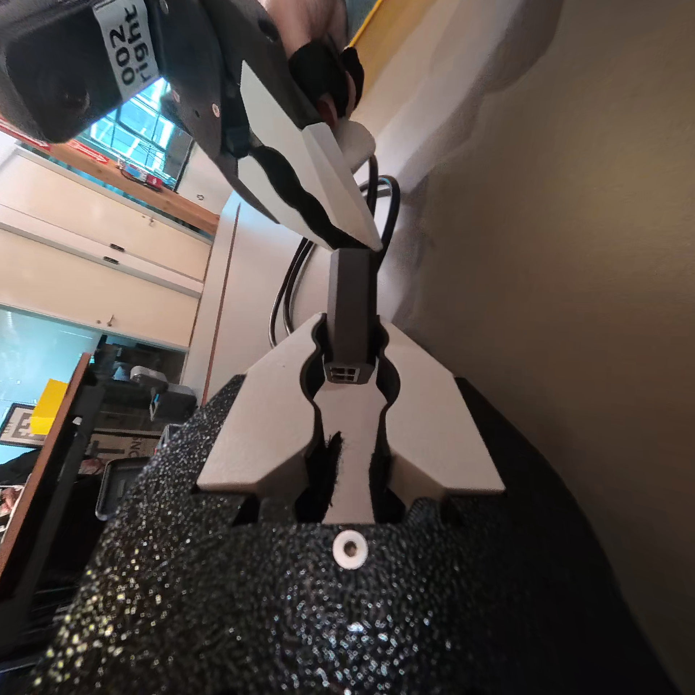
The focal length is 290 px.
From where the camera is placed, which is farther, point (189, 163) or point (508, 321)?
point (189, 163)

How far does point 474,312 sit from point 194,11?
18.3 cm

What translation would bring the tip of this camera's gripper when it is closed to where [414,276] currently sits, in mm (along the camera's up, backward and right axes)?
(27, -19, 39)

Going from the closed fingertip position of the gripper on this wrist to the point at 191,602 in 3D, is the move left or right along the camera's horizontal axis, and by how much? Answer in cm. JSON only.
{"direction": "left", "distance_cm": 2.3}

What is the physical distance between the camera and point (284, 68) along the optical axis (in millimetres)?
126

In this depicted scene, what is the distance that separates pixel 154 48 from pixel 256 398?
0.20 meters

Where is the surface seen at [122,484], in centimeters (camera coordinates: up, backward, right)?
(-14.5, -30.9, -23.8)

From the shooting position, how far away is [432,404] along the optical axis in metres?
0.08

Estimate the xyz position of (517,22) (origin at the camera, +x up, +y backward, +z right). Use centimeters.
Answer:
(18.5, -16.6, 9.7)

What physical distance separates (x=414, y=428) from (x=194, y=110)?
0.21m

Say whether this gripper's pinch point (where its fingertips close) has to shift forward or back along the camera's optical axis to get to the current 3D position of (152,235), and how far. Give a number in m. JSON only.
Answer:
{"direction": "forward", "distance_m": 4.236}

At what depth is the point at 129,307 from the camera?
3.75 meters

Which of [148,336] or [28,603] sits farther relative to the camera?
[148,336]

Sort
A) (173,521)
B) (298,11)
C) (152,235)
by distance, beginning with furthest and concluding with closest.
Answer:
(152,235) > (298,11) > (173,521)

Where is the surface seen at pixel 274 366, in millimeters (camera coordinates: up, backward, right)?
(-6, -98, -25)

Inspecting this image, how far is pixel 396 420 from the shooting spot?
0.08m

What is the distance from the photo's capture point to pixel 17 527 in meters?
1.03

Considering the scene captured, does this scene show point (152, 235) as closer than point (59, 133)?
No

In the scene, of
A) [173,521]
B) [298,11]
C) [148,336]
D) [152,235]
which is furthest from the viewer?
[152,235]

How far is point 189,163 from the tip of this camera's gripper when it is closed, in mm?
4883

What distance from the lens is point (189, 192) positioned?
409.6cm

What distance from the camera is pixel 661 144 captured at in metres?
0.10

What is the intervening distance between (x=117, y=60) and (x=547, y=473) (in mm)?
242

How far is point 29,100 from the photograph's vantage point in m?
0.12

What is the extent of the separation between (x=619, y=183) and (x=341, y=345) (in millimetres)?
116

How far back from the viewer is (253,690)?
0.120 feet

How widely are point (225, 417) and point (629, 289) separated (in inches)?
5.15
